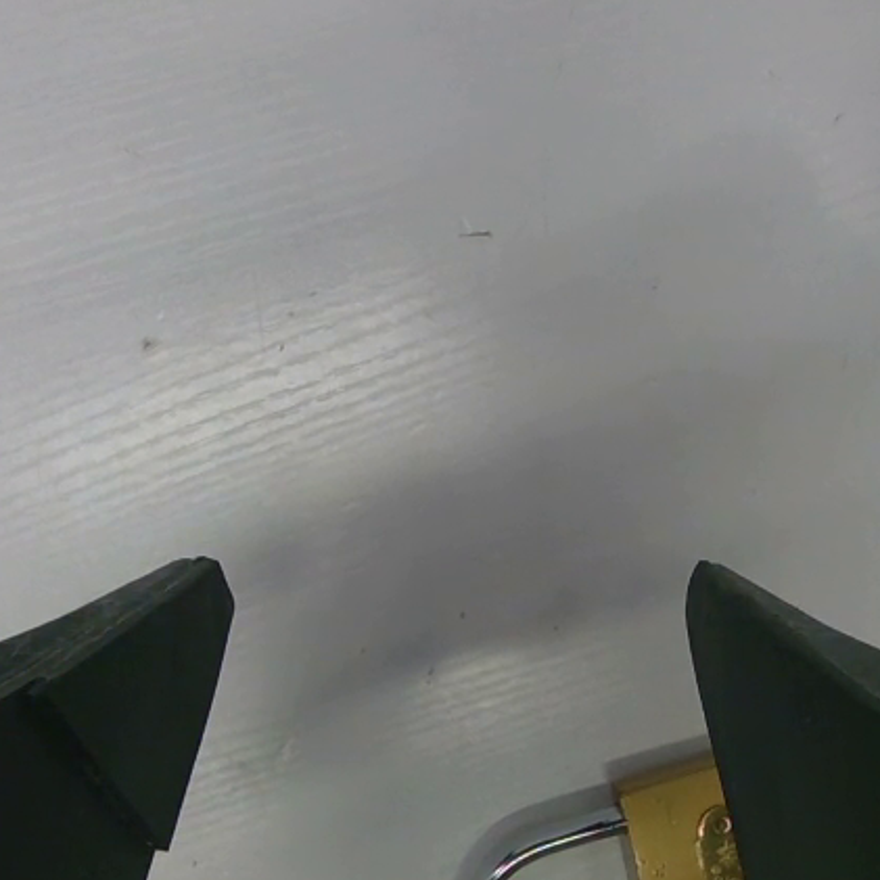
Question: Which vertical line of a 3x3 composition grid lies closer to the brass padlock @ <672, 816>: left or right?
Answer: Right

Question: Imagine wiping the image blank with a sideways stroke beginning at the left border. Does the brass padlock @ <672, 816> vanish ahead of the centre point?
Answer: No

